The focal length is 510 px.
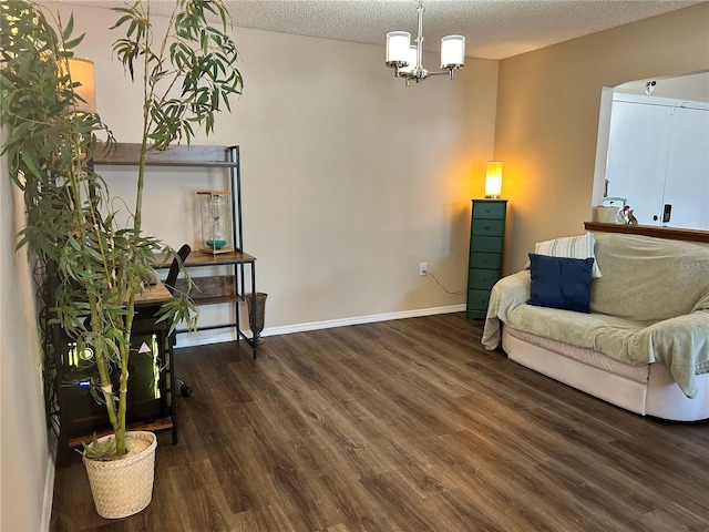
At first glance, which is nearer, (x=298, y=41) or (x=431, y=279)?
(x=298, y=41)

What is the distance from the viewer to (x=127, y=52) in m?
1.91

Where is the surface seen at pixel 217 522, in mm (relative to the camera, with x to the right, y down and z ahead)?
(-552, 1035, 2039)

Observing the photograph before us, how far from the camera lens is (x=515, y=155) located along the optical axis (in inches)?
192

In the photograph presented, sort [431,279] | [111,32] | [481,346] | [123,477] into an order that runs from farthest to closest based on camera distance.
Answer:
[431,279]
[481,346]
[111,32]
[123,477]

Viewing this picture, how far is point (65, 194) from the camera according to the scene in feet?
6.11

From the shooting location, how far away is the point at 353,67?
14.2 ft

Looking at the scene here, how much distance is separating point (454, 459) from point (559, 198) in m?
2.77

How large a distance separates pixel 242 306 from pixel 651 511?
3138mm

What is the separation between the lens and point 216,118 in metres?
3.93

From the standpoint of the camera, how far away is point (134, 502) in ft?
6.73

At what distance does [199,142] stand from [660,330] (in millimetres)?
3351

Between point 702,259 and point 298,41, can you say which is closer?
point 702,259

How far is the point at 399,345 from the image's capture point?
420 centimetres

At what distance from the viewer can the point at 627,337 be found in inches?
117

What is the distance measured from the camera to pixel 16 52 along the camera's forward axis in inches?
58.4

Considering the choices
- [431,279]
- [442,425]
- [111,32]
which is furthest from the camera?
[431,279]

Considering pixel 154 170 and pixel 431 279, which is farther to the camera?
pixel 431 279

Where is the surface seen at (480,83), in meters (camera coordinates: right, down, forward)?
(1.22, -1.78, 4.92)

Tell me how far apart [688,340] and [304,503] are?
2187 mm

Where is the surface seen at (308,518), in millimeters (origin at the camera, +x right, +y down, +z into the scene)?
(-189, 1036, 2076)

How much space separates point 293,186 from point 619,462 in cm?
303

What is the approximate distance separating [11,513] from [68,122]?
1165 mm
